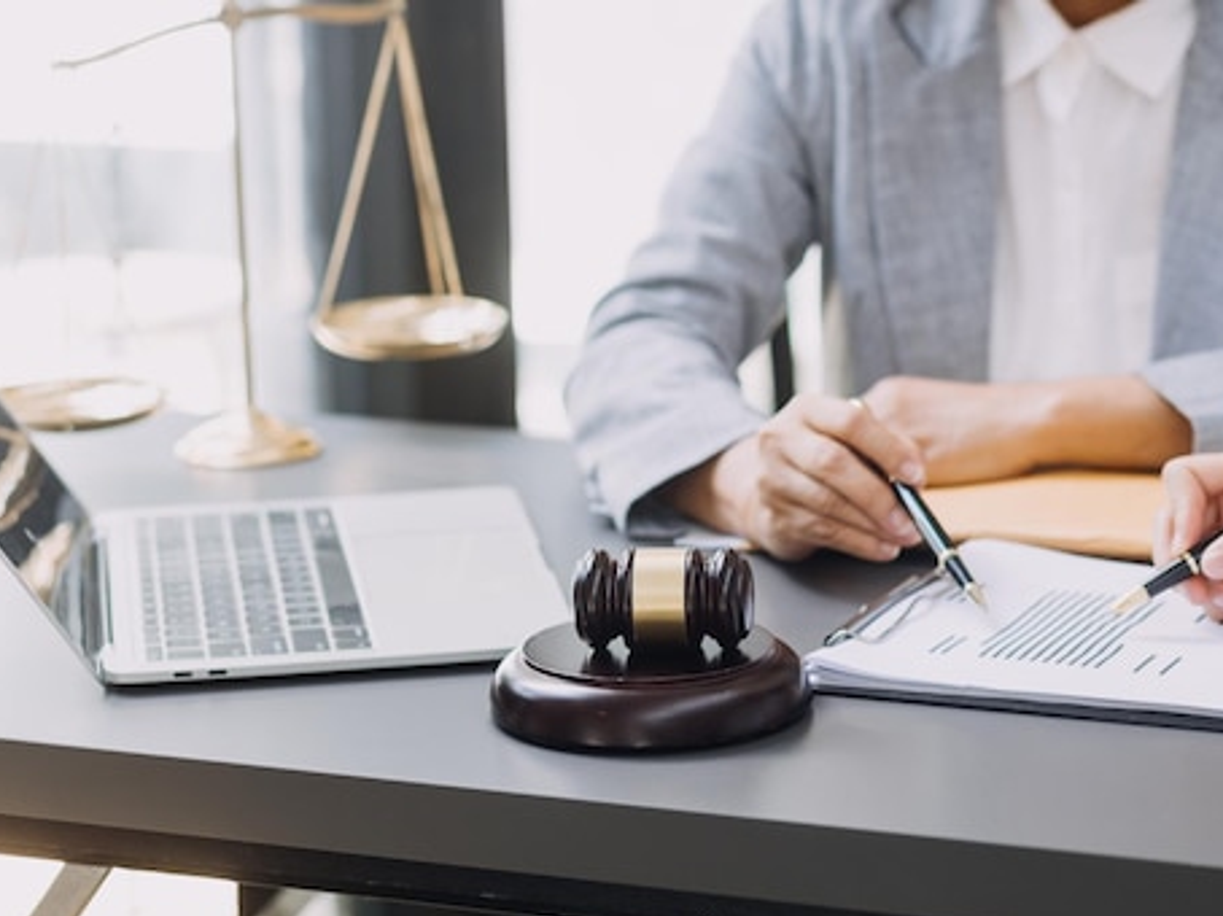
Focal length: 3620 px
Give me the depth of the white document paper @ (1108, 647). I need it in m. 1.34
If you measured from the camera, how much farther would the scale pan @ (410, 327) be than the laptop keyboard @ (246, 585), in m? 0.31
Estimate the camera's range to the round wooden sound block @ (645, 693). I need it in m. 1.26
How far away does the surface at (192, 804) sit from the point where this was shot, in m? 1.26
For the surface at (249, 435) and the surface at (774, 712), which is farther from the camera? surface at (249, 435)
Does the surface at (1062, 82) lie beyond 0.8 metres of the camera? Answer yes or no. Yes.
